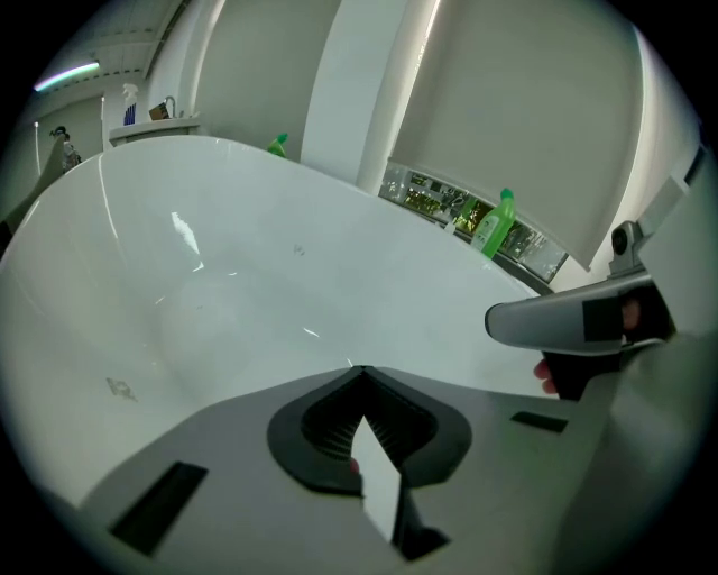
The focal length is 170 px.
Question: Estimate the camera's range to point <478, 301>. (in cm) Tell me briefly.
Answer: About 26.1cm.

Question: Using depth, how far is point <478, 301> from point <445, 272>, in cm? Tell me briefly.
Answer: Somewhere around 7.8cm.

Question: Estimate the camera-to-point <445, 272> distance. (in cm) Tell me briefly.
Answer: Point <445, 272> sits about 29.0cm away.

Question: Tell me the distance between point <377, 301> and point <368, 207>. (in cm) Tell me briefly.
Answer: It comes to 21.1cm.

